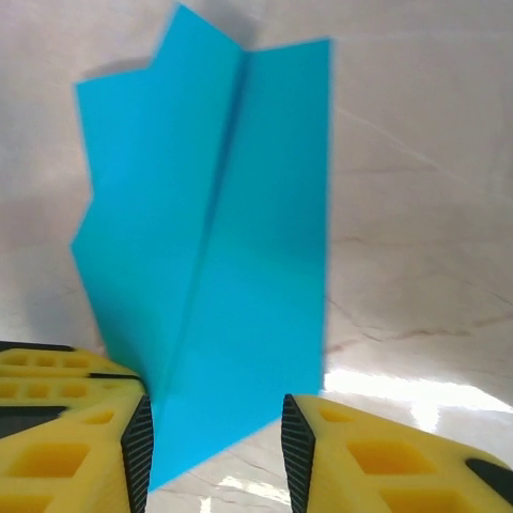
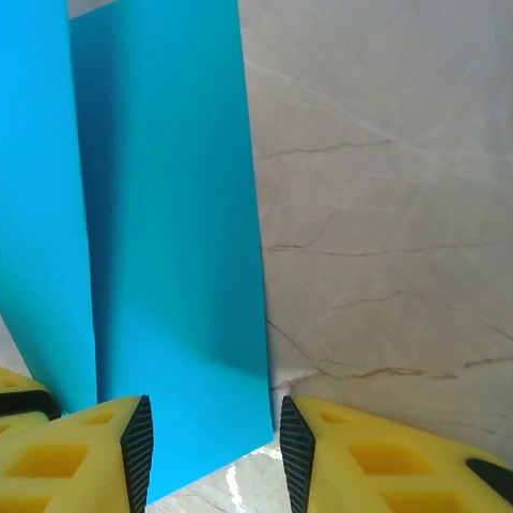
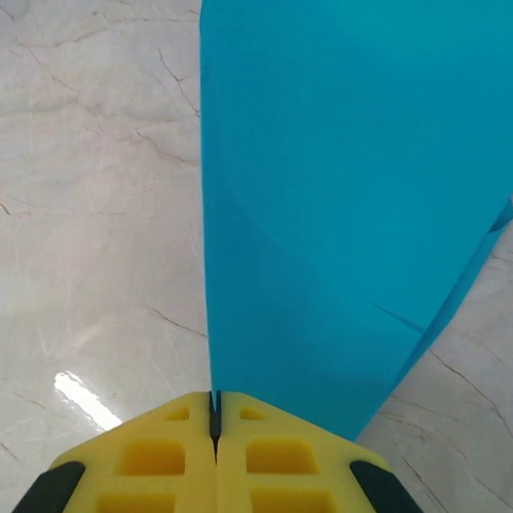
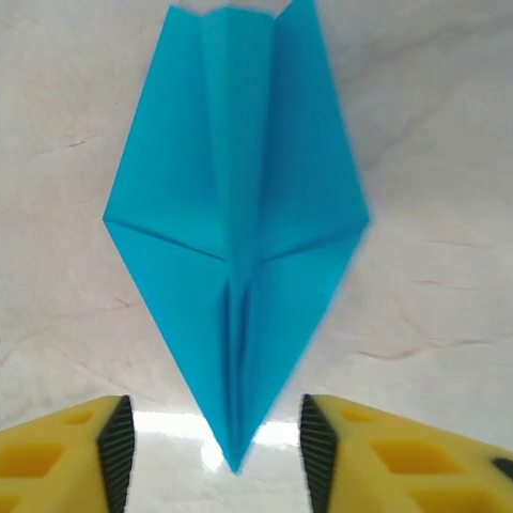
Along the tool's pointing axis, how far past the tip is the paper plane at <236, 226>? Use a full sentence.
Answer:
The axial distance from the jaws to the paper plane at <236, 226> is 9.6 cm.
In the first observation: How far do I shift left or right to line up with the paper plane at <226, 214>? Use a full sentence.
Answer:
Lining my fingers up with the paper plane at <226, 214> takes a sideways move of 0.3 cm to the right.
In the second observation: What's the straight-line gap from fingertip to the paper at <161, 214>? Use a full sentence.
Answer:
The paper at <161, 214> is located 4.6 cm from the end effector's fingertips.
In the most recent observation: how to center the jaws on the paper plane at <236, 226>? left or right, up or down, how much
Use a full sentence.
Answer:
In the plane at right angles to the fingers, the tool must move to align with the paper plane at <236, 226> by 0.9 cm to the right and 0.7 cm up.
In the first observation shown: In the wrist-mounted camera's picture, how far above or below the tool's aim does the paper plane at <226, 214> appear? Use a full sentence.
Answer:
In the eye-in-hand camera, the up/down gap between the gripper's aim and the paper plane at <226, 214> is 2.7 cm up.
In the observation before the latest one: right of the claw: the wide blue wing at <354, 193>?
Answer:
yes
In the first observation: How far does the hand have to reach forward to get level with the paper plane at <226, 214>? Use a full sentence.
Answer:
Ignoring sideways offset, the paper plane at <226, 214> is ahead of the fingertips along the tool axis by 5.5 cm.
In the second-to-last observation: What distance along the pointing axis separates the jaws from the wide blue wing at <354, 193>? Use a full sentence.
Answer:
The wide blue wing at <354, 193> lies ahead of the gripper tips, along the gripper axis, by 4.0 cm.
